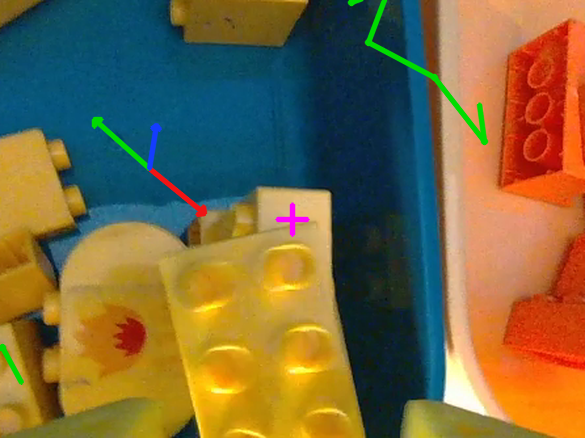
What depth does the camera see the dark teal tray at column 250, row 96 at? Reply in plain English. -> Somewhere near 0.193 m.
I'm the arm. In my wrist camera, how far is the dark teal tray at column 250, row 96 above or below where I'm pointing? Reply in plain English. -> 0.033 m up.
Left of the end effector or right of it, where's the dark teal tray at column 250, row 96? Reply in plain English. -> Looks like left.
